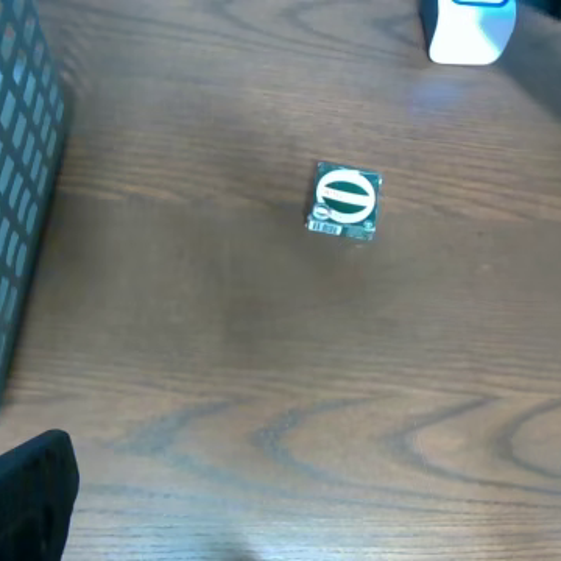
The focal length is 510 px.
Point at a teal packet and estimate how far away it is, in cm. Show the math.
Location: (342, 215)
Endpoints: (339, 236), (351, 167)
Size in the image = sqrt((351 - 339)**2 + (236 - 167)**2) = 70 px
Physical size ~ 6.9 cm
Depth = focal length * physical size / size in the image = 510 * 6.9 / 70 = 50.3 cm
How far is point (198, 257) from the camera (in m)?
0.469
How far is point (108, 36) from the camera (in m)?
0.539
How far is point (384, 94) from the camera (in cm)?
56.0
